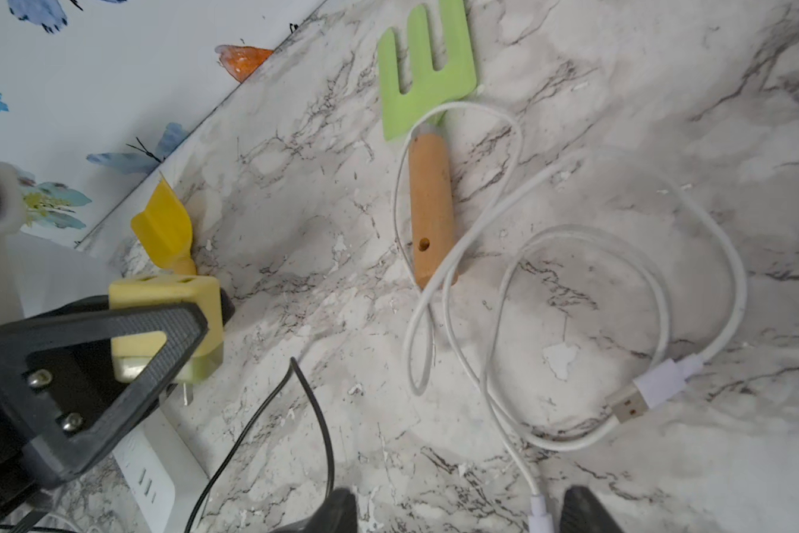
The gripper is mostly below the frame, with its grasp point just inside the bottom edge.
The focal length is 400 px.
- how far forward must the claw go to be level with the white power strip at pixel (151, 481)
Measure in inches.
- Around 5.8 in
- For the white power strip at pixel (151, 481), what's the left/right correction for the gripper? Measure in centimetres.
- Left: 23.0 cm
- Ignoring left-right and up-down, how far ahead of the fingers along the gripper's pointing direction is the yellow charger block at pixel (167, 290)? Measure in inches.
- Around 3.3 in
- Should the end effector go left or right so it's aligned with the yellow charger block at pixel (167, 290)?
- Left
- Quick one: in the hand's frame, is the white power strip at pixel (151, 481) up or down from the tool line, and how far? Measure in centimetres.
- Down: 17.5 cm
